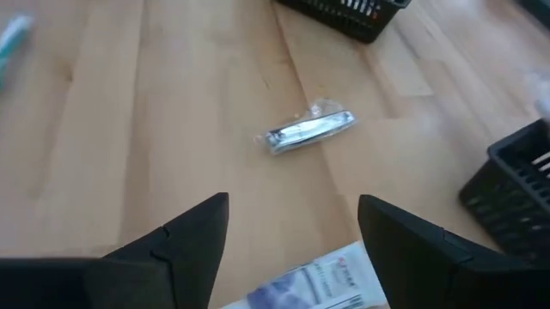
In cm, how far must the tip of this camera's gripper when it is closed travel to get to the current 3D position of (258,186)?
8.2

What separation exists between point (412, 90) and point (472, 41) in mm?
148

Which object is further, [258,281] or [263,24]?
[263,24]

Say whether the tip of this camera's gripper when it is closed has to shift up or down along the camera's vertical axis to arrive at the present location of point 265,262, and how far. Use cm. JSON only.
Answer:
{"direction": "down", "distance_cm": 4.4}

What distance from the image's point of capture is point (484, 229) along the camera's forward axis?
0.639 ft

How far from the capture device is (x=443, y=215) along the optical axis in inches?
7.76

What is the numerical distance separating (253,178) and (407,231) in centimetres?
12.8

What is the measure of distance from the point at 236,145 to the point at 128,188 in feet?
0.250

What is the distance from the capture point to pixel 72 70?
0.219 m

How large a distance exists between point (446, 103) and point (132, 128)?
0.907 feet

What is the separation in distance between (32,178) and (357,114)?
236 millimetres

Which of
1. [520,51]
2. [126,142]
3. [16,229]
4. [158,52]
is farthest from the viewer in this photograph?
[520,51]

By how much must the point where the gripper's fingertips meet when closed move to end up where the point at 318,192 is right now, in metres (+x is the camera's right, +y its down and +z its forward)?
(0.021, 0.007, 0.083)

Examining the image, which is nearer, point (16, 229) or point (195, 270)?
point (195, 270)

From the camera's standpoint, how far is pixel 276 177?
0.637 feet

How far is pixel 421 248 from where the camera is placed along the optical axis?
0.218ft

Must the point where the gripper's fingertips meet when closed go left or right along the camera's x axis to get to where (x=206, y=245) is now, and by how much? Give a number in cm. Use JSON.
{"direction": "left", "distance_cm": 3.0}

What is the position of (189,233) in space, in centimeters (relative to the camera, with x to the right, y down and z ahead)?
(-2.1, 2.0, 7.2)

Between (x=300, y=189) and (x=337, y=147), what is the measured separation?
0.049 meters

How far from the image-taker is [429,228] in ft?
0.239

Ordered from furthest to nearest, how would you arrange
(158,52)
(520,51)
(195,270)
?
(520,51)
(158,52)
(195,270)

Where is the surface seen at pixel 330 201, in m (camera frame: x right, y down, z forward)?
(0.040, 0.031, 0.190)

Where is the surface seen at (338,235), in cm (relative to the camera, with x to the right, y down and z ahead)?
(4.2, 5.1, 17.8)

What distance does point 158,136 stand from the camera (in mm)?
198

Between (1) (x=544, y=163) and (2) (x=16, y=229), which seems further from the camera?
(1) (x=544, y=163)

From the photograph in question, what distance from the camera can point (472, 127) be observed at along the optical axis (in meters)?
0.252

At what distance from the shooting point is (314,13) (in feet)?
0.985
